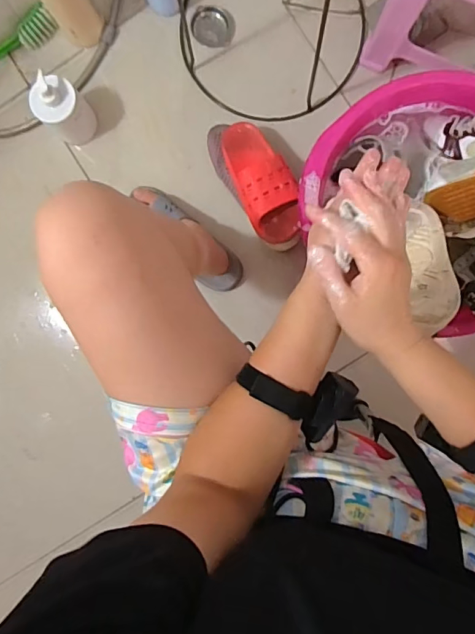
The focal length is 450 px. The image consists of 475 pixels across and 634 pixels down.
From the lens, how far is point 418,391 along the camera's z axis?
389 mm

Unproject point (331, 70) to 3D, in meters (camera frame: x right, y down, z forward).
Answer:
(0.177, -0.466, 0.857)

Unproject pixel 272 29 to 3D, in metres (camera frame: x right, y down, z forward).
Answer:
(0.068, -0.552, 0.868)

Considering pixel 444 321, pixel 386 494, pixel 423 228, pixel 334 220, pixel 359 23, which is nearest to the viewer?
pixel 334 220

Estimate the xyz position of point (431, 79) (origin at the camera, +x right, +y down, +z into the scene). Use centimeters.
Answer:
(28.6, -35.0, 66.7)

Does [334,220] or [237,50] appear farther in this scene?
[237,50]

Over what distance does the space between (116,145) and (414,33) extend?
2.028ft

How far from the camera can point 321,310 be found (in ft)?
1.365

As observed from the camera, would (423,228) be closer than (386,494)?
No

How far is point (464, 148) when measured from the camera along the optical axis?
2.323 feet

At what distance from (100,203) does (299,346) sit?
0.730ft

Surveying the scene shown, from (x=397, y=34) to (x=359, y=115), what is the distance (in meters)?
0.200

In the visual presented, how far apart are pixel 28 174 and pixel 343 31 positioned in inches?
26.51

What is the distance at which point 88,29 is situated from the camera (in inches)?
33.29

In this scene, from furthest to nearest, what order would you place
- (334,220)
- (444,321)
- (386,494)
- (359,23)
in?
(359,23) > (444,321) > (386,494) > (334,220)

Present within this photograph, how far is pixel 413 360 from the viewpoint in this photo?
0.386m

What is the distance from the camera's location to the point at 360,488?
43.5 cm

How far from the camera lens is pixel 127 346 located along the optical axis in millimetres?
431

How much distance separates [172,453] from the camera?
0.440m

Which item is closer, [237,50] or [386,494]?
[386,494]

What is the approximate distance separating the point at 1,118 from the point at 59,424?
0.619m

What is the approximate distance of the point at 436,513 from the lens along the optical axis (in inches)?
16.56

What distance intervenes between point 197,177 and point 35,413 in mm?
577
